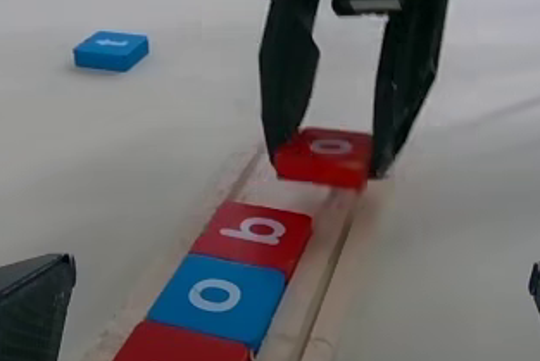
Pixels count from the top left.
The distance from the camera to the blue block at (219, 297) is 20 cm.
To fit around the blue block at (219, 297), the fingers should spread 3 cm.
